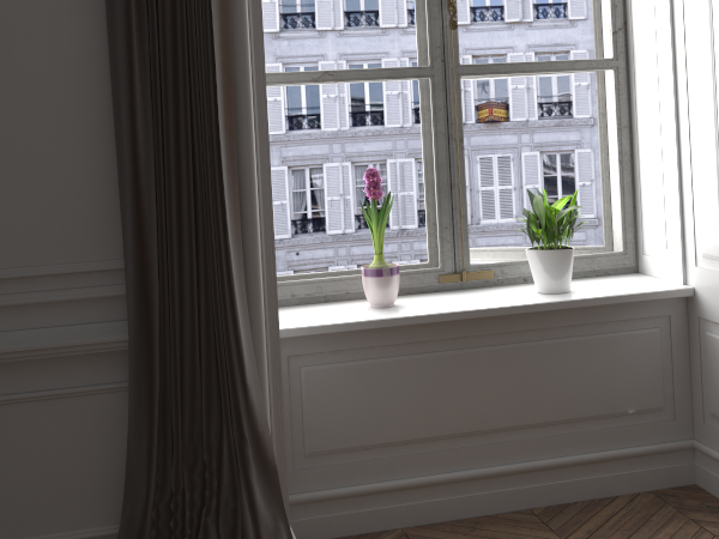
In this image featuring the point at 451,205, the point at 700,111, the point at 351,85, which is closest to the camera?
the point at 700,111

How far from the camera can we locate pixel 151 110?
282 centimetres

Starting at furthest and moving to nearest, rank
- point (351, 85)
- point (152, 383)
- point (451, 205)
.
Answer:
point (351, 85) > point (451, 205) > point (152, 383)

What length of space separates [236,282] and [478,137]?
411 cm

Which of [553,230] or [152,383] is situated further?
[553,230]

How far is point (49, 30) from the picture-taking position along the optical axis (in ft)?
9.22

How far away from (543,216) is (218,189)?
1262 mm

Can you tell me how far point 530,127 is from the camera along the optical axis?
22.1 feet

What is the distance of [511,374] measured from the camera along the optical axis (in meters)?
3.61

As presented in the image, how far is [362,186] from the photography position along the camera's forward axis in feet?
21.9

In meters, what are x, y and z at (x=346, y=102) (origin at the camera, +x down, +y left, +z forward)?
(-1.05, 0.08, 6.60)

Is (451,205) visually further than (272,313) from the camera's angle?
Yes

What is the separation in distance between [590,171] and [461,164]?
3.20 m

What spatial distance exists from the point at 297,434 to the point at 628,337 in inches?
46.2

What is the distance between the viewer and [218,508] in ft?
9.72

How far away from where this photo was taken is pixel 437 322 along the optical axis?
3.53 m

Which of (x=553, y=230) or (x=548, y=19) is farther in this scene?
(x=548, y=19)

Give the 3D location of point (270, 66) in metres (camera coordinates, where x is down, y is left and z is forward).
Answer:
(-1.25, 0.55, 6.45)

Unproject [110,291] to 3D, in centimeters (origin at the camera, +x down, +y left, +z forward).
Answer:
(6, 68, 293)

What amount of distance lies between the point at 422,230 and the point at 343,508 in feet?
11.3

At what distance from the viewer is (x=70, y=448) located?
2.97 metres

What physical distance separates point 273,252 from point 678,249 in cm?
152

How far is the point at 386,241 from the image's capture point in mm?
6761
